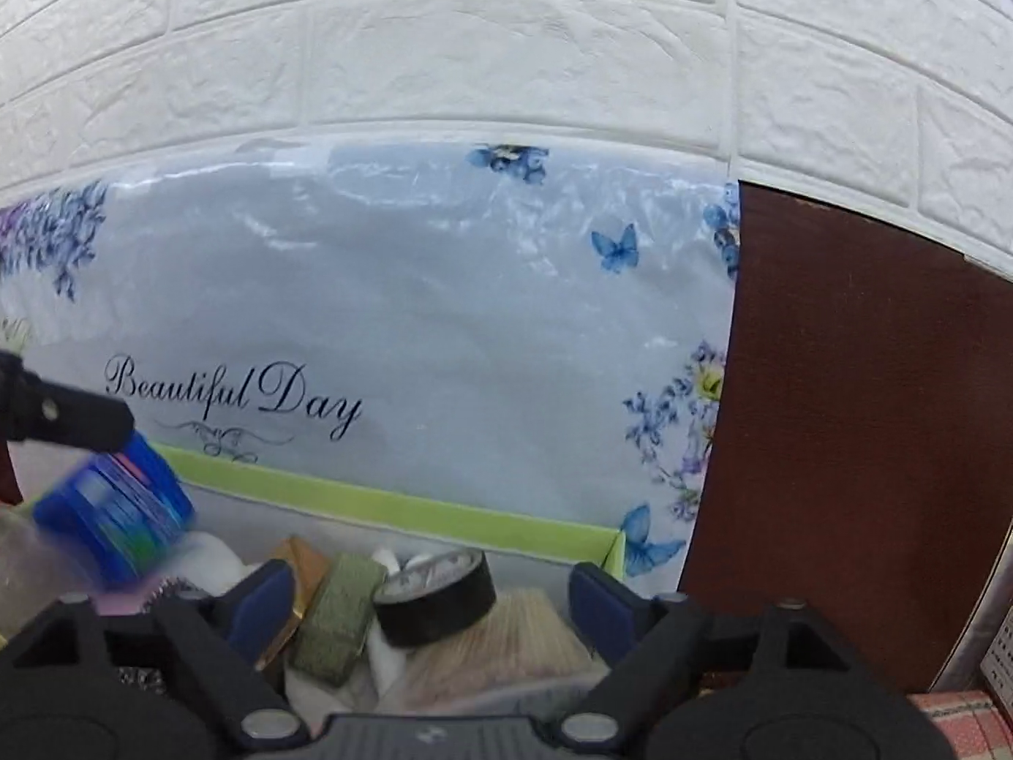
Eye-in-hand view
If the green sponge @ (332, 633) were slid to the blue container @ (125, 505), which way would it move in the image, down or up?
Up
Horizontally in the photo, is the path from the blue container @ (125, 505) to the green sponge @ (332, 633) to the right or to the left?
Right
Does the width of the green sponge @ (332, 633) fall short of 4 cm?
Yes
